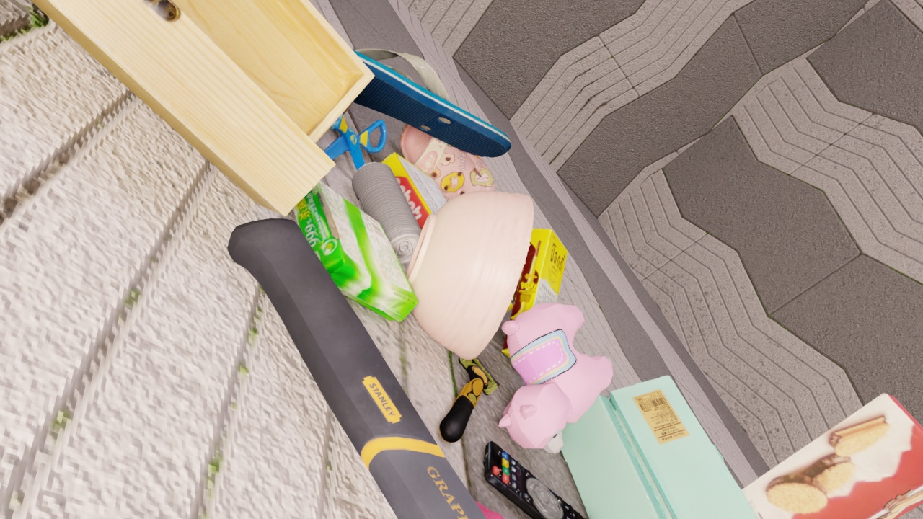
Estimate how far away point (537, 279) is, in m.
0.726
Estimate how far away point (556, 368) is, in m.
0.590
